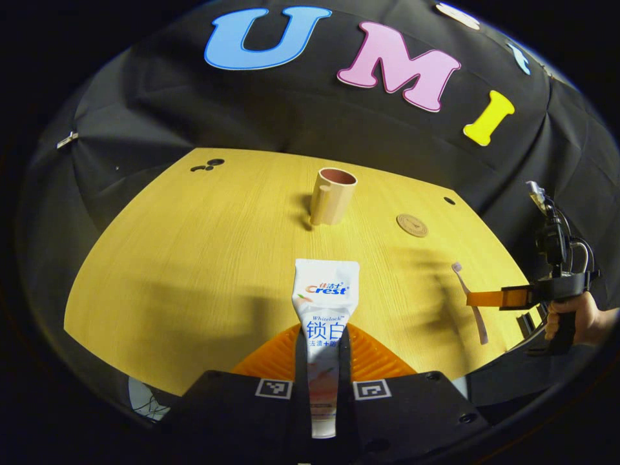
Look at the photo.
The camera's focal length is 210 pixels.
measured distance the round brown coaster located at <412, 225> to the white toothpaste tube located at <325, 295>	429 mm.
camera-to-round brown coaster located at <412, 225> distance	475 mm.
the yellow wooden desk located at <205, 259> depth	294 mm.
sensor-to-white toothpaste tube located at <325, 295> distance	131 mm.
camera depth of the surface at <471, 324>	272 mm.
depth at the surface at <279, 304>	264 mm.
